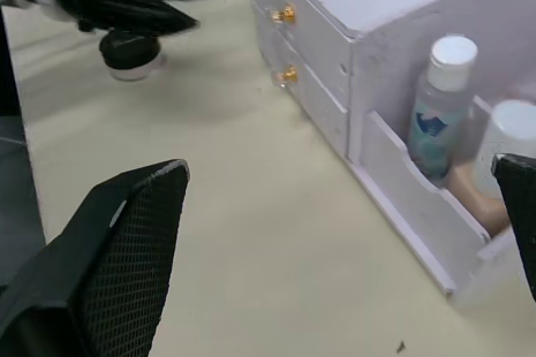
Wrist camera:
How wide is the white cap at (453, 51), for grasping purposes? Tell me briefly. -> Around 0.8 in across.
what is distance between the white cap at (453, 51) and the bottle at (443, 91)
Tell me briefly. -> It's about 0.9 in.
Find the depth of the white cap at (453, 51). Tell me briefly. -> 8.8 in, roughly.
